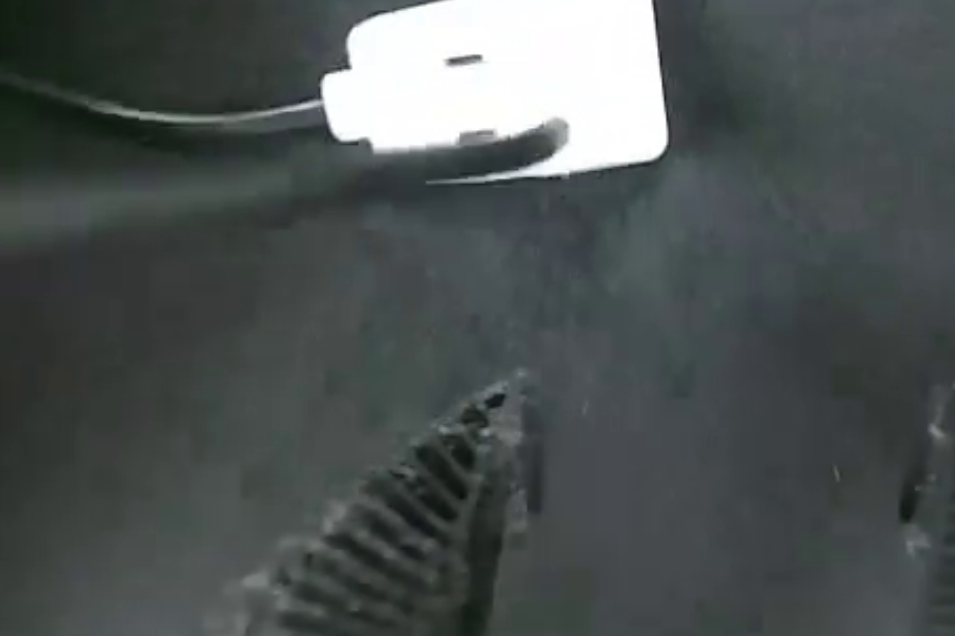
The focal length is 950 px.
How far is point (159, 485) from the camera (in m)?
0.198
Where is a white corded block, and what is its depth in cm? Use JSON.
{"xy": [494, 64], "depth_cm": 16.3}
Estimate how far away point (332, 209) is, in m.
0.178
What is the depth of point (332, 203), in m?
0.178
